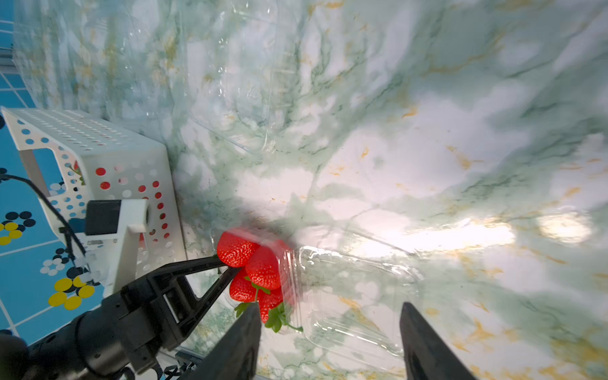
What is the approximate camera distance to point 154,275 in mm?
218

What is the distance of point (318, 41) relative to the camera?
0.490 feet

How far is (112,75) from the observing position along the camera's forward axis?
306 mm

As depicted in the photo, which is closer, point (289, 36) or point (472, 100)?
point (472, 100)

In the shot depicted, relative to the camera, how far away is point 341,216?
0.580ft

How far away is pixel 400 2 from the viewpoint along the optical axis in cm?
11.9

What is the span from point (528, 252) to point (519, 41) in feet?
0.34

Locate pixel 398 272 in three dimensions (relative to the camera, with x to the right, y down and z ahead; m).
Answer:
(0.071, 0.057, 0.162)

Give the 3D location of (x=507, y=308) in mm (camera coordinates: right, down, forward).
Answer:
(125, 68, 129)

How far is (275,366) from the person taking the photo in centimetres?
29.4

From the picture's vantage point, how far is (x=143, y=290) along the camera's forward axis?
21.2cm

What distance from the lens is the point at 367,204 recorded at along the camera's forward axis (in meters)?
0.16

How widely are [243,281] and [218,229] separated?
0.240 ft

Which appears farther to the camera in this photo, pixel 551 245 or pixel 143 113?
pixel 143 113

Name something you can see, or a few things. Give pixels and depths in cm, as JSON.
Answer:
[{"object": "white basket", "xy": [103, 137], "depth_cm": 28.2}]

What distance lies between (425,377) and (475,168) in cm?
10.2

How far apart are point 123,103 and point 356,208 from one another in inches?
12.94

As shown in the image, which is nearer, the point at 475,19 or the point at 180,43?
the point at 475,19
